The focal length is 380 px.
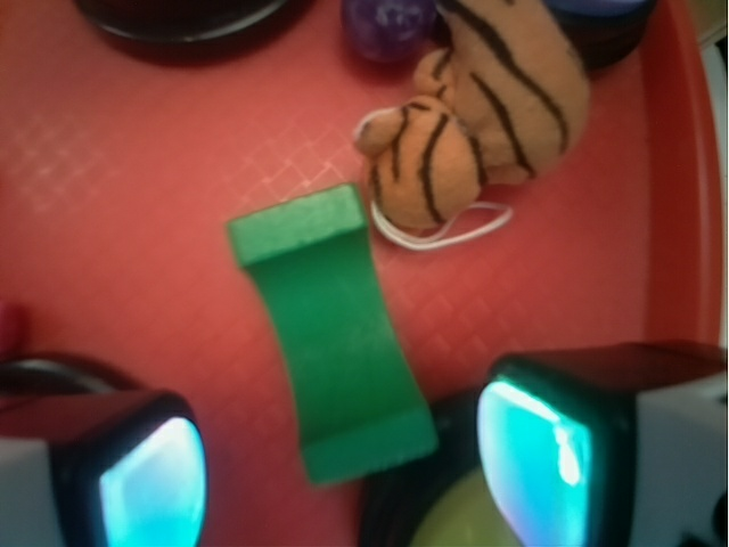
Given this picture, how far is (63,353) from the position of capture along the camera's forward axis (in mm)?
107

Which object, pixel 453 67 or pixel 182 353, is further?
pixel 182 353

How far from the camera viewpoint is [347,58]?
11.4 cm

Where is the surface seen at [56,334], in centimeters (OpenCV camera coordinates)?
(-8.8, 1.7, 10.8)

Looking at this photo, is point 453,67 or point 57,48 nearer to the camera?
point 453,67

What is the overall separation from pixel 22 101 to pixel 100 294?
0.069 metres

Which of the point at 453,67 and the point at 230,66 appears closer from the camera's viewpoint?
the point at 453,67

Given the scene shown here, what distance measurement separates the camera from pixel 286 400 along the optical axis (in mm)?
111

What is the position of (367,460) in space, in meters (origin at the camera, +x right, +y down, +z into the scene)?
(0.005, 0.039, 0.081)

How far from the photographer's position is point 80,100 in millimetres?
110

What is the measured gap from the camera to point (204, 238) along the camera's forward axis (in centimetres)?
11.1

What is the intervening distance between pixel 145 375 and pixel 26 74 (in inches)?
4.15

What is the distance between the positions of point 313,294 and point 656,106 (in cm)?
13.1

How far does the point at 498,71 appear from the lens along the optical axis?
74mm

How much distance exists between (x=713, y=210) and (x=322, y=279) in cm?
12.2

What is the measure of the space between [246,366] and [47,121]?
10.0cm

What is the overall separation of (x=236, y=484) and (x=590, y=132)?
0.521 feet

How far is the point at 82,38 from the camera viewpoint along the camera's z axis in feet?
0.363

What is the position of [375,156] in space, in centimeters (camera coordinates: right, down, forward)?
(0.7, -2.9, 8.8)

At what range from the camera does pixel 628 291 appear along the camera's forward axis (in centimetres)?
11.8

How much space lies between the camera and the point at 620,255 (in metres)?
0.118
